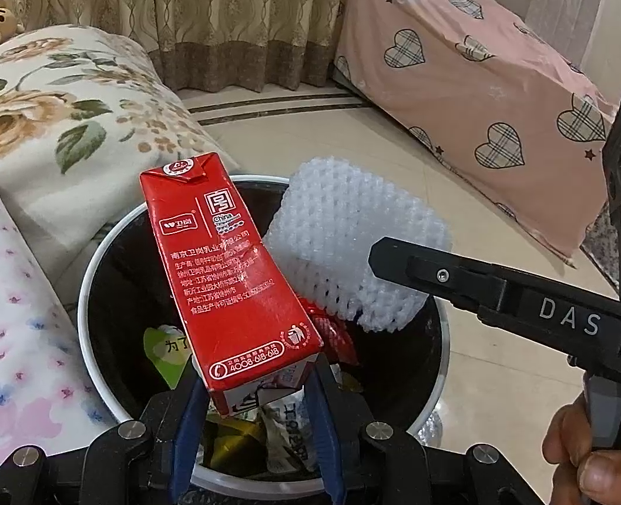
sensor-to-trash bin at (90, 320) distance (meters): 0.15
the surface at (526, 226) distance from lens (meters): 1.29
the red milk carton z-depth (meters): 0.10
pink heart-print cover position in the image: (477, 79)
